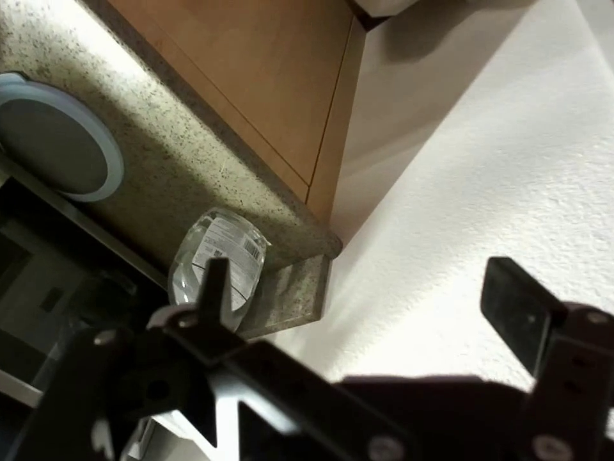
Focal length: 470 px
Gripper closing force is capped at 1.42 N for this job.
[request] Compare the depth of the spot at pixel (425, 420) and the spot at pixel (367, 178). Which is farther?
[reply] The spot at pixel (367, 178).
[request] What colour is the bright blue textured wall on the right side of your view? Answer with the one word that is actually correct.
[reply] White
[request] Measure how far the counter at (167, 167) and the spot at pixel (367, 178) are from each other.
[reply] Roughly 12.6 in.
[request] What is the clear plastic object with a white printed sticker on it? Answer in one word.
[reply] Container
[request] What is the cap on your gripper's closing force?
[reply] My gripper's closing force is capped at 1.42 N.
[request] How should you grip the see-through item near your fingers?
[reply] Close your fingers gently around its sides, since thin plastic could crumple if squeezed hard.
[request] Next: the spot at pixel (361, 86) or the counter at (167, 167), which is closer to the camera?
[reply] The counter at (167, 167).
